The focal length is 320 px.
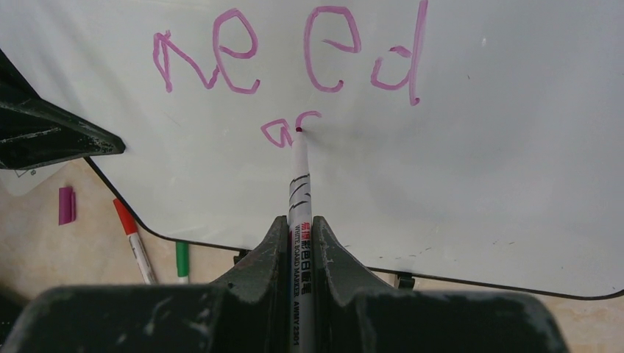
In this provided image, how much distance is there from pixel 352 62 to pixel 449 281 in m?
0.23

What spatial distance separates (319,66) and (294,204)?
62 mm

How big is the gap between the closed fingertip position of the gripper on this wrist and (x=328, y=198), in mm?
71

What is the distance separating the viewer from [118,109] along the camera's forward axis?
0.621ft

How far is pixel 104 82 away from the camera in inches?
6.89

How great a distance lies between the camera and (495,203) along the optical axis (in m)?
0.19

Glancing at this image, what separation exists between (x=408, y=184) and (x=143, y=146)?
175mm

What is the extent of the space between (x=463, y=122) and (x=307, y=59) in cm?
7.8

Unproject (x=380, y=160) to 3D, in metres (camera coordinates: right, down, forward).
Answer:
(0.039, -0.010, 0.181)

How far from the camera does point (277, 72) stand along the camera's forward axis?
148mm

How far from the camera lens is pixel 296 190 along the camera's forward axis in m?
0.14

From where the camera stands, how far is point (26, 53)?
0.17 metres

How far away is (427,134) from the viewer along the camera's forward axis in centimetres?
16.0

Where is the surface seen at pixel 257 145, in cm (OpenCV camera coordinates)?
(-3.2, -2.0, 19.0)

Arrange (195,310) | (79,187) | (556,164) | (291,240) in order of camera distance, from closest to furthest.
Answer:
1. (195,310)
2. (291,240)
3. (556,164)
4. (79,187)

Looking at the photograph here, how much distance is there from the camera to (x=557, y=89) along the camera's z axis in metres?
0.13

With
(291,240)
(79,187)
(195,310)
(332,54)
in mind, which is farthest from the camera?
(79,187)

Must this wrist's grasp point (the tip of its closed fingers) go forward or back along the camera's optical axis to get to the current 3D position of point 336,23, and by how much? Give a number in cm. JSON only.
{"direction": "back", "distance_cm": 2.4}

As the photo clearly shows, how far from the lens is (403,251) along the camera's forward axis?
0.26m

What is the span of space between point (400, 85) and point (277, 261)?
0.317ft

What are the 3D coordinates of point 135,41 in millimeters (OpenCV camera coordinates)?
(-84, -65, 150)

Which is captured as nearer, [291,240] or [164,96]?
[291,240]

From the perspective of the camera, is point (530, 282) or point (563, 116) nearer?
point (563, 116)

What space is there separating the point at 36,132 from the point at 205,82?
12.9 cm

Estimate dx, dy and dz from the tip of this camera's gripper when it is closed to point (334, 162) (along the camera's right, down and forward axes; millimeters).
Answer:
(17, -30, 41)

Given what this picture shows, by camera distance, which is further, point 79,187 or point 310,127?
point 79,187

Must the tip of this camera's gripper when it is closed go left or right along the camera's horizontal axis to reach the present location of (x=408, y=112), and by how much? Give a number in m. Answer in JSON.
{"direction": "right", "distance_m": 0.050}
